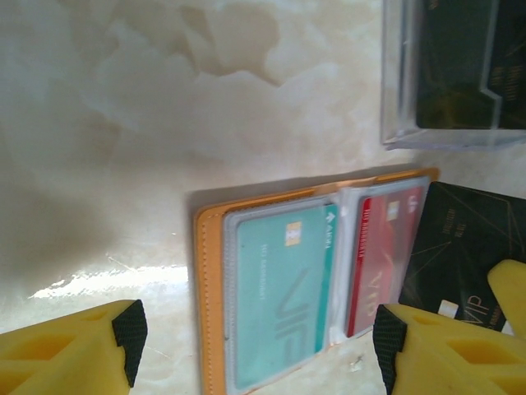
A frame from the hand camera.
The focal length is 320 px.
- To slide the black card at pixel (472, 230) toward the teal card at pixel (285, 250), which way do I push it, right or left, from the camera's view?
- Left.
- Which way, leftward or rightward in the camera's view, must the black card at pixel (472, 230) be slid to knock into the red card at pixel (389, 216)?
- Leftward.
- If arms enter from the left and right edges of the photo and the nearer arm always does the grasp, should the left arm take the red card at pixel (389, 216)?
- No.
